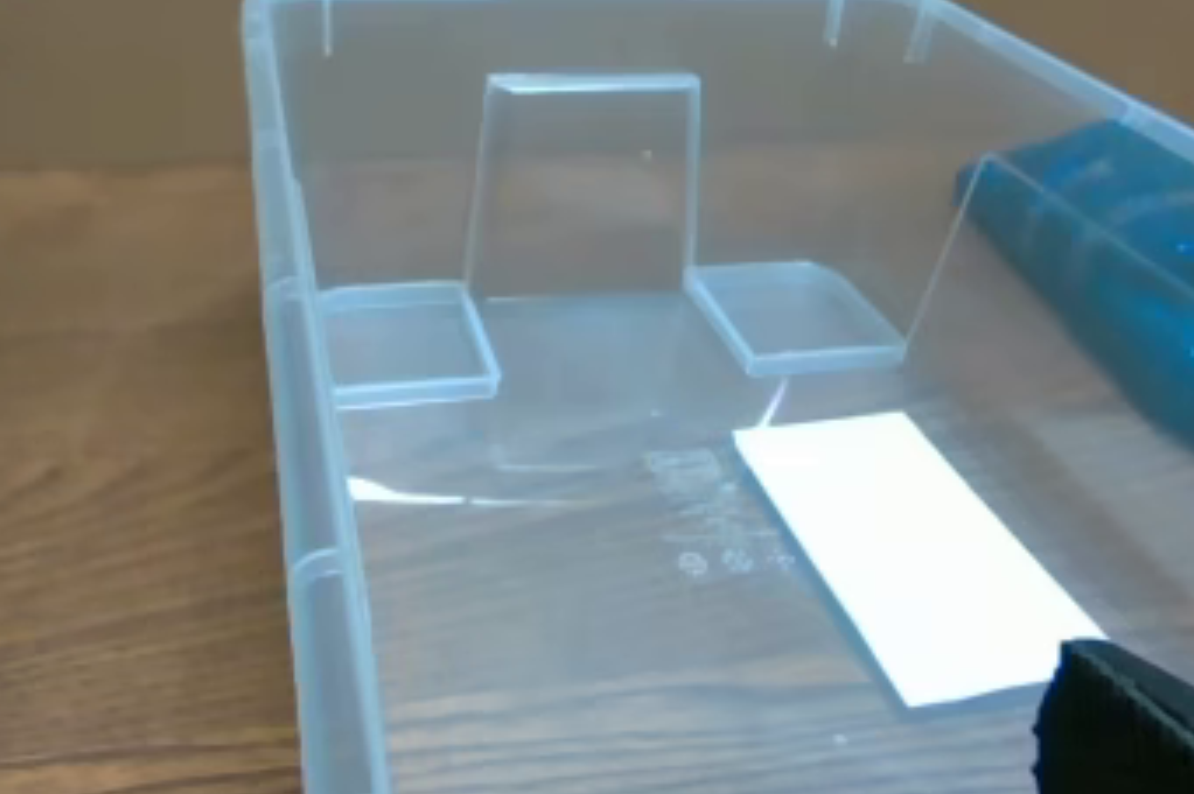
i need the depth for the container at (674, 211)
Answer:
around 48.6 centimetres
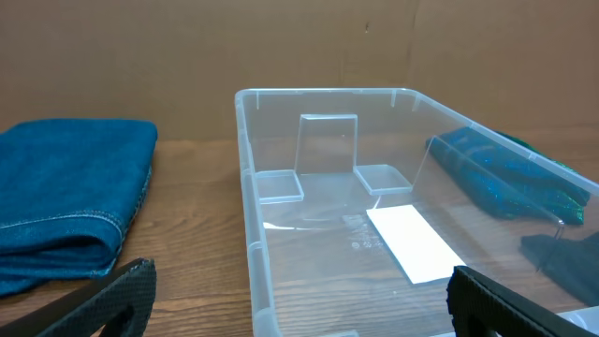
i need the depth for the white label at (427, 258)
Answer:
around 34.0 centimetres
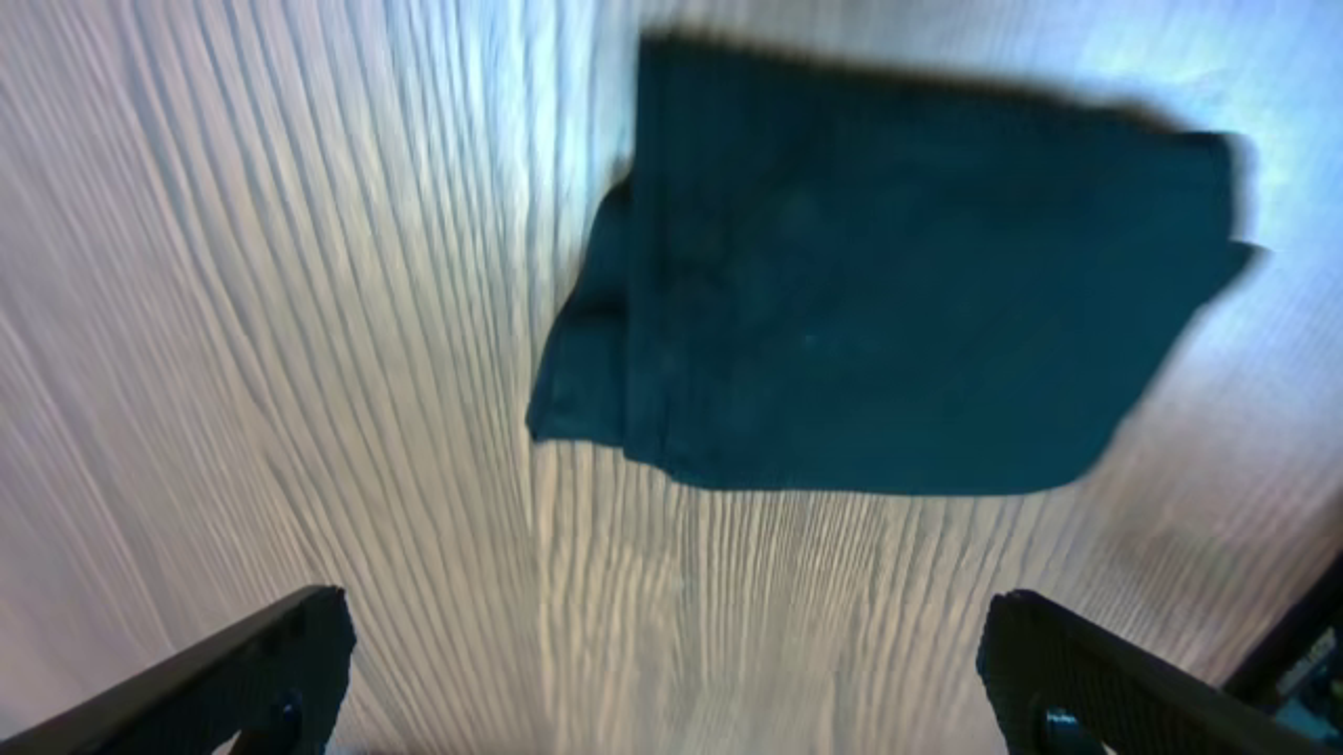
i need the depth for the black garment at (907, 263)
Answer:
around 20.8 centimetres
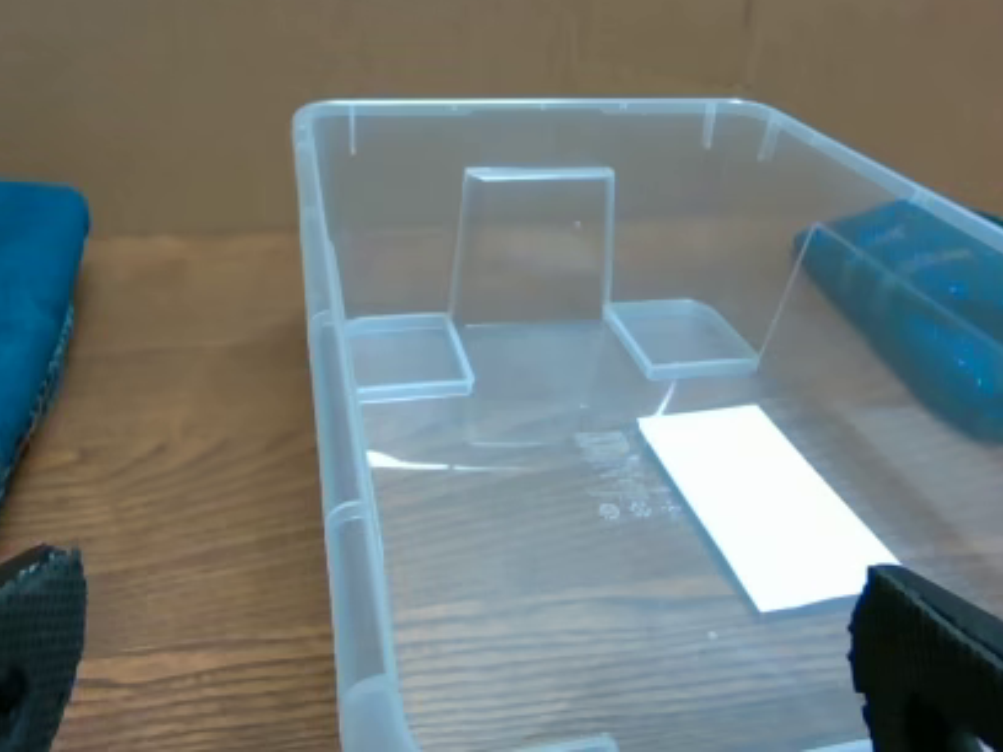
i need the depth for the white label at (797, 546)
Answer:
around 34.0 centimetres
